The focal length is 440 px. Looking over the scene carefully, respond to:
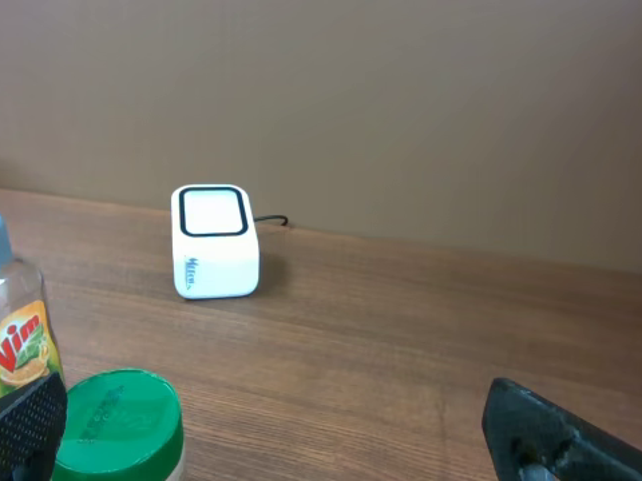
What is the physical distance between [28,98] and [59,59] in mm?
85

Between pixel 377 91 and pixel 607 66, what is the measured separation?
0.254m

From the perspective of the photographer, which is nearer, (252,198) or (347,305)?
(347,305)

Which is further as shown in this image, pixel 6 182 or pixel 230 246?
pixel 6 182

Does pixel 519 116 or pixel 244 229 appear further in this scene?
pixel 519 116

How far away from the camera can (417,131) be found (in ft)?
1.873

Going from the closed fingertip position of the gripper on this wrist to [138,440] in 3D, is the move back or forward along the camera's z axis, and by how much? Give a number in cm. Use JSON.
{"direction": "forward", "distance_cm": 10.1}

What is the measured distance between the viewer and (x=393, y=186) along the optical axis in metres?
0.605

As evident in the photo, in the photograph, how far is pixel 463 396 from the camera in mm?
370

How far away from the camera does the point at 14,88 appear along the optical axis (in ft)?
1.978

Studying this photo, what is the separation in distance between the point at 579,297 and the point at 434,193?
210mm

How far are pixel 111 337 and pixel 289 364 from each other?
0.538 feet

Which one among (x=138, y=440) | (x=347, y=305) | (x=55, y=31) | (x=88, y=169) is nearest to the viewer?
(x=138, y=440)

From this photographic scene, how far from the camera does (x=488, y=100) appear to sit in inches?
21.55

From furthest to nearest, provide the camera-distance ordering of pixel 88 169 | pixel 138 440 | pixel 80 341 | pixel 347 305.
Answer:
pixel 88 169, pixel 347 305, pixel 80 341, pixel 138 440

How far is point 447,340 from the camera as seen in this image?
0.436m

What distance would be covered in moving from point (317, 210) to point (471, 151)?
8.50 inches

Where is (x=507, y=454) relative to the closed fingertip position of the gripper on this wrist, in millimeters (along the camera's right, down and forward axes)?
(47, 8, -4)

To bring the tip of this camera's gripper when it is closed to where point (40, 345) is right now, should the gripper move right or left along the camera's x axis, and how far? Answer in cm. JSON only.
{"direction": "left", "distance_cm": 15.6}

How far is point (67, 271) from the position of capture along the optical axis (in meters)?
0.464

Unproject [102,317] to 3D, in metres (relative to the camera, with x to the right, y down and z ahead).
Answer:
(-0.213, 0.075, 0.401)

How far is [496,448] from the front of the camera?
0.310 feet

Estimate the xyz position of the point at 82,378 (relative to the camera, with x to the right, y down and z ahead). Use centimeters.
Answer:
(-19.1, 11.1, 32.9)

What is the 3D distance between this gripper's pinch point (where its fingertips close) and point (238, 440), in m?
0.235

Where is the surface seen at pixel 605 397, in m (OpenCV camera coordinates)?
(0.237, 0.132, 0.389)

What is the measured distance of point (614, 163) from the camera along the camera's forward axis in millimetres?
564

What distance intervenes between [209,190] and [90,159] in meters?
0.277
